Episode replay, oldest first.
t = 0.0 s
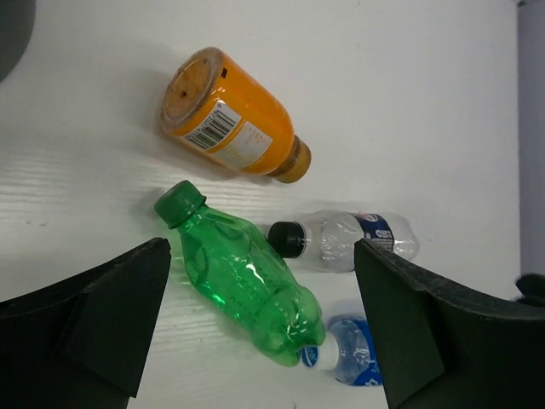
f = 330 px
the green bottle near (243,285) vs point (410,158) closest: green bottle near (243,285)
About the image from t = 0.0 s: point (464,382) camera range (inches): 2.7
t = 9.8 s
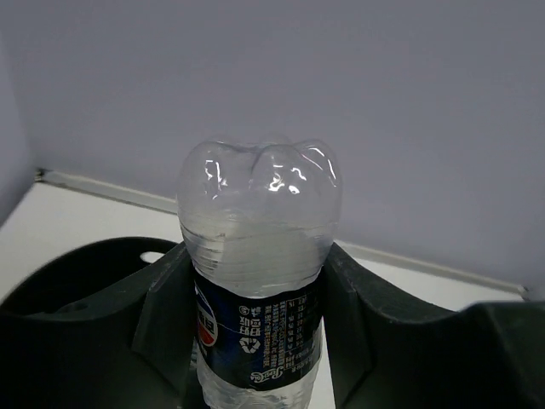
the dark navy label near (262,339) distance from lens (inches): 4.4
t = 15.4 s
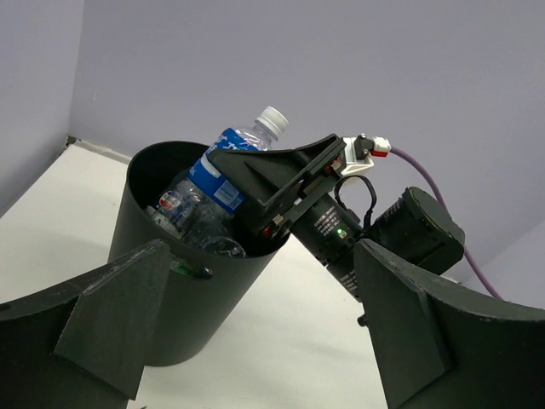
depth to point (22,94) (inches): 19.2
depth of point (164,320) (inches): 14.5
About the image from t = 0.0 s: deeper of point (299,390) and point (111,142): point (299,390)
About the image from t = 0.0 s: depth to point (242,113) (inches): 8.1
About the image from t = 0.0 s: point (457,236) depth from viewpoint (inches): 19.4
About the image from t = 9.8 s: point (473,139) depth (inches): 21.1
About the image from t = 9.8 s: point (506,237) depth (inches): 27.6
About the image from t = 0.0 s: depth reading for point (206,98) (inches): 7.6
